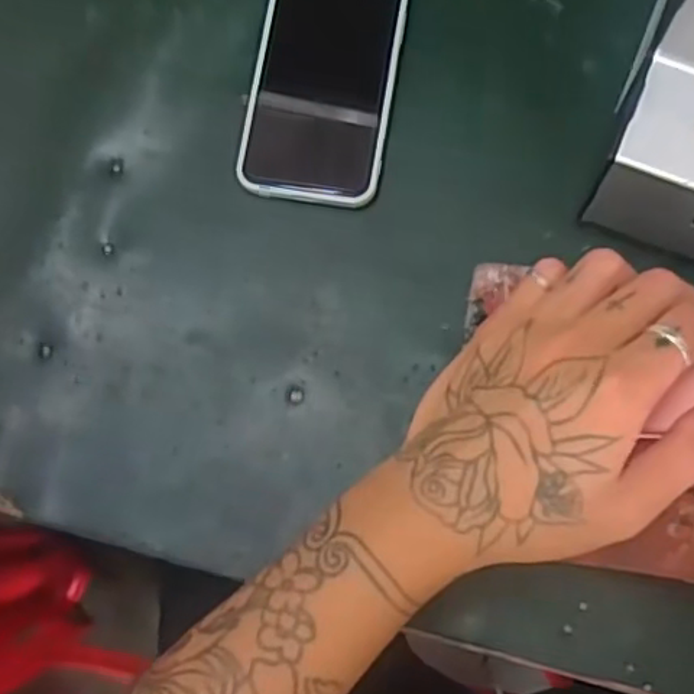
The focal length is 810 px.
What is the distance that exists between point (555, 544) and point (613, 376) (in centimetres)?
7.0

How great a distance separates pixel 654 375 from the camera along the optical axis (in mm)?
298

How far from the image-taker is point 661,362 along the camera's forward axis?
29.9 centimetres

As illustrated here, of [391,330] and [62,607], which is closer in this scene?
[391,330]

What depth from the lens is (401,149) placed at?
17.03 inches

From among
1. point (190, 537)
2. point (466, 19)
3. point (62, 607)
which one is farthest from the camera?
point (62, 607)

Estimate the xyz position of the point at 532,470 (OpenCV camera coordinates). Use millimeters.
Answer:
(70, 46, 301)

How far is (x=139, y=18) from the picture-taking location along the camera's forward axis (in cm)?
45.3

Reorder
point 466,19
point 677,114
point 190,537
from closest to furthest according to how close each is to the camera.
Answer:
point 677,114 < point 190,537 < point 466,19

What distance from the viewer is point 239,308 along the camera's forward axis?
422 millimetres

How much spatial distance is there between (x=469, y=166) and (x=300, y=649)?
0.841 ft

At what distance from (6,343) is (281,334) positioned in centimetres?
14.1

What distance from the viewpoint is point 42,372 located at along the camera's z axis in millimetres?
424

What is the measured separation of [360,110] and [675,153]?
6.53 inches

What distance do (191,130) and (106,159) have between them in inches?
1.92

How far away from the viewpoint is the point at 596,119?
0.423 metres

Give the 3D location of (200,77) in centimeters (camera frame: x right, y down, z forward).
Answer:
(-7.8, -14.5, 44.1)

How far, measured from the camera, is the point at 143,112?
44.5 centimetres

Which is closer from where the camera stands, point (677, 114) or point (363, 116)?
point (677, 114)

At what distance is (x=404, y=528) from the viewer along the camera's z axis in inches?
12.49

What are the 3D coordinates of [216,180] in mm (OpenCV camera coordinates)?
(-68, -88, 430)
